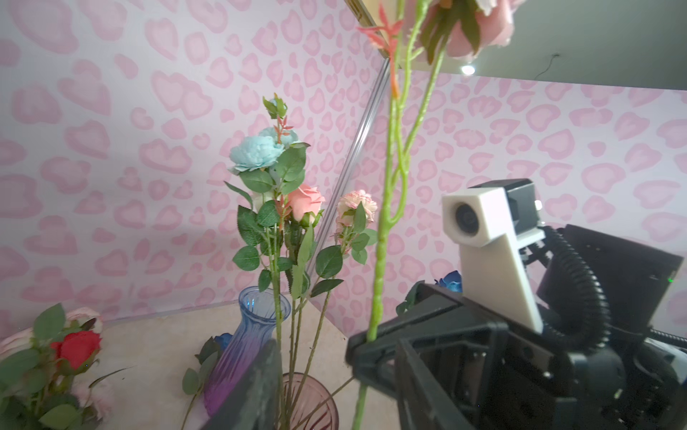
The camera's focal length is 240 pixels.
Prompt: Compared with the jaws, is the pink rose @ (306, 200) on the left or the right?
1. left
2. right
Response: 1

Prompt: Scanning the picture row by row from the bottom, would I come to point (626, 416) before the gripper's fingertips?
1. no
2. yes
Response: 2

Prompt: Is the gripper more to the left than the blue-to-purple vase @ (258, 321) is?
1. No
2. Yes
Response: 1

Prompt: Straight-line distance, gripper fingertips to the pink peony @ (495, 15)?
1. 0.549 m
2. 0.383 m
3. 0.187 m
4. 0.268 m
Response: 3

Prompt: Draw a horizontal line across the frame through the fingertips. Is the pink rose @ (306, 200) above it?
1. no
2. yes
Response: 2

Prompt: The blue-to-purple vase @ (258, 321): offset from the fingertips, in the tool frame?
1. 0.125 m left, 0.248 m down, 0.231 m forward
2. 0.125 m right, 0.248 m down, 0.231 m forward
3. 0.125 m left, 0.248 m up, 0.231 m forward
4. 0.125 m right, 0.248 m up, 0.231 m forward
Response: 1

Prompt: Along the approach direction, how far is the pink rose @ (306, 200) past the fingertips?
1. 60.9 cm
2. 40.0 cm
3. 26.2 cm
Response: 3

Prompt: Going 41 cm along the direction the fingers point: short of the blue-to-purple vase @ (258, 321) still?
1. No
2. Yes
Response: 1

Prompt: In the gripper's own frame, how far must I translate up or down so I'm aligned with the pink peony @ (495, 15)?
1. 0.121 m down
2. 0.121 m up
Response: 2

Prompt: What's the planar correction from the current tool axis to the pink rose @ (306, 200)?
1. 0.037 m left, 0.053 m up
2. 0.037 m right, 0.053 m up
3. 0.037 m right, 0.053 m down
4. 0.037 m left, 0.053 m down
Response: 4

